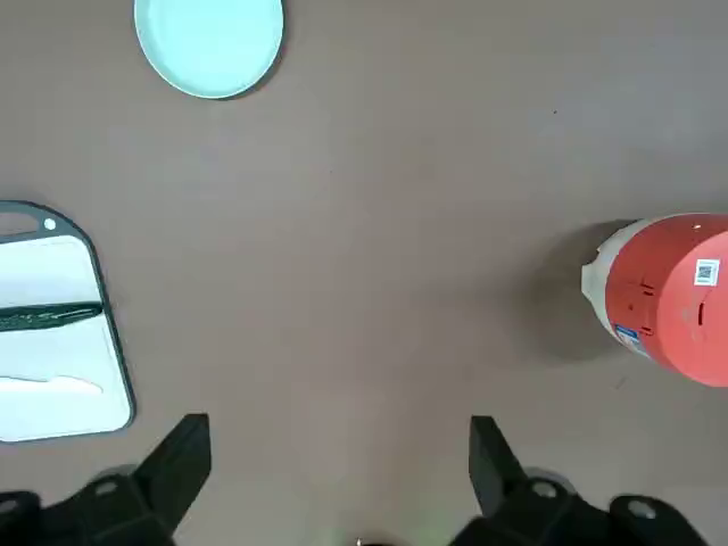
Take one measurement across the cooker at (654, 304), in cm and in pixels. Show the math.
Real size: about 16.5 cm
Edges: (654, 218), (654, 361)
Size in pixels = 361 - 218 = 143 px
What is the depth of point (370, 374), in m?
0.646
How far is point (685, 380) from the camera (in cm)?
63.2
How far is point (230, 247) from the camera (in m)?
0.614
